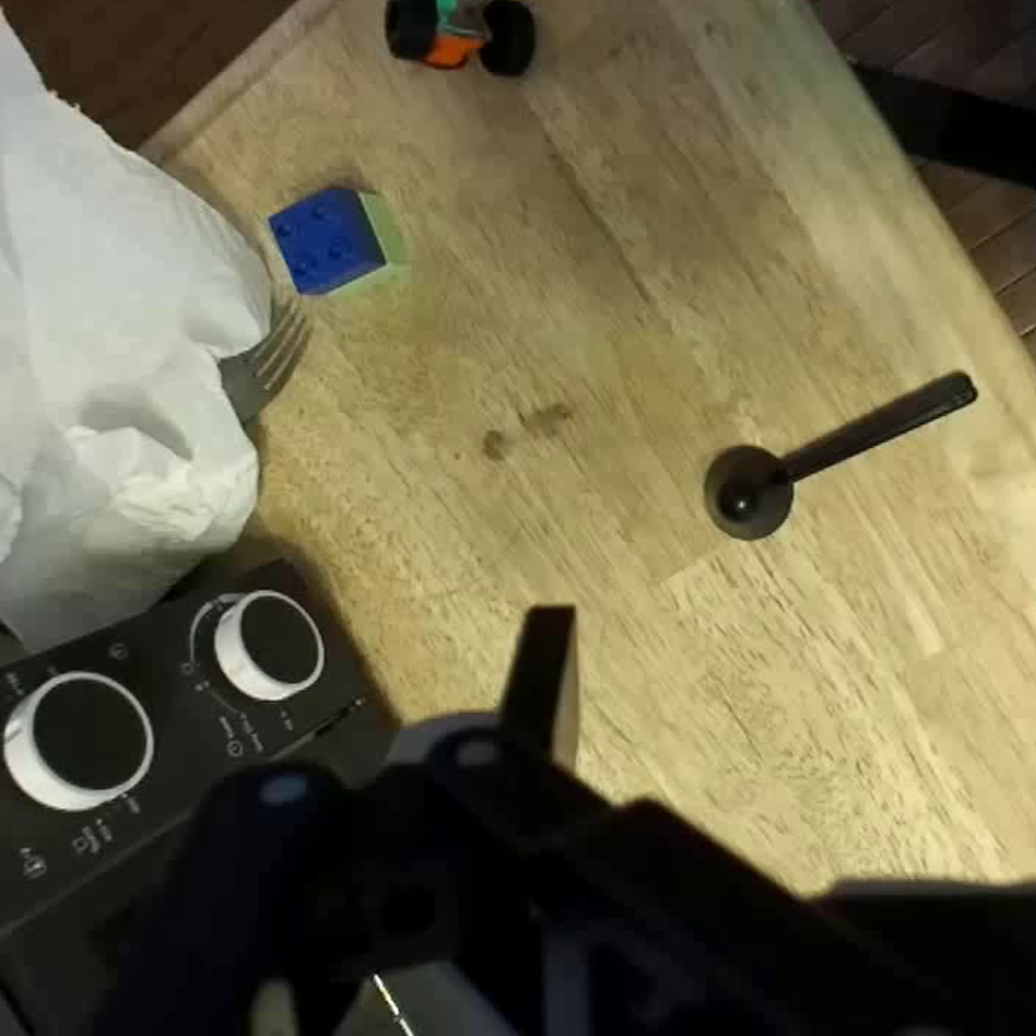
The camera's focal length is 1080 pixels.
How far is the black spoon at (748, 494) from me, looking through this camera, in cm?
I'd say 41.8 cm.
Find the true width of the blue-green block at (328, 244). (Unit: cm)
Somewhere near 4.8 cm.
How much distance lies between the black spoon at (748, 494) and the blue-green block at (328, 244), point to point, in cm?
It comes to 18.9 cm.
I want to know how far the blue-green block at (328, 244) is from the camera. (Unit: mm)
Approximately 417 mm.
